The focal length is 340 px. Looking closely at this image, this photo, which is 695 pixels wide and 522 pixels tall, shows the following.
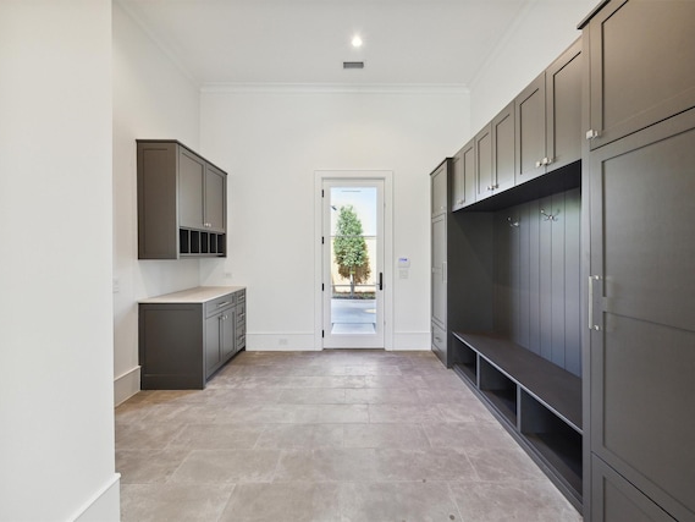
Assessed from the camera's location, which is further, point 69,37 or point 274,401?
point 274,401

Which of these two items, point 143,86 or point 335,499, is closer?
point 335,499

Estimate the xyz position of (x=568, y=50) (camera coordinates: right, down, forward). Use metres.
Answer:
(1.26, -1.20, 1.91)

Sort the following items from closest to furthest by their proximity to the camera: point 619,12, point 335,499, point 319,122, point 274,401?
point 619,12
point 335,499
point 274,401
point 319,122

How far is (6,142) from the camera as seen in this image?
4.00 feet

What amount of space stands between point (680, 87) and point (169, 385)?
13.8 feet

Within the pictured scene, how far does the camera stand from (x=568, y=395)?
7.27ft

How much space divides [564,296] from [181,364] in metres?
3.61

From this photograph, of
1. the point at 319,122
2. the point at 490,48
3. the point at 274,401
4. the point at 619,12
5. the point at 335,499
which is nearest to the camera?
the point at 619,12

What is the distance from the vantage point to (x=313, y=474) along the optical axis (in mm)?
2104

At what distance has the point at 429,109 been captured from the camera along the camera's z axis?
4.87 m

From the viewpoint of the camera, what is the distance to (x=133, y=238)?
3.40 m

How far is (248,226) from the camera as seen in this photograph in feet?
16.0

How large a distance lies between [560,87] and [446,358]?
301 centimetres

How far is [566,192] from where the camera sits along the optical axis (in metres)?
2.67

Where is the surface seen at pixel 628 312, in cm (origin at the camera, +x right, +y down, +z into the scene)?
(114, 21, 134)

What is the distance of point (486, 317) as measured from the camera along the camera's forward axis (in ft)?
13.1

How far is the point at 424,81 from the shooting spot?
467cm

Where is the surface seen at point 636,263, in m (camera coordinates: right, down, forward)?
(1.13, 0.01, 1.30)

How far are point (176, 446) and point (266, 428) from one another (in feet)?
2.09

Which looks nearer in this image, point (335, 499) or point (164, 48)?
point (335, 499)

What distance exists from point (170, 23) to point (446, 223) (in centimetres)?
367

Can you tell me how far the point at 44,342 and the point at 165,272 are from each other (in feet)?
9.02
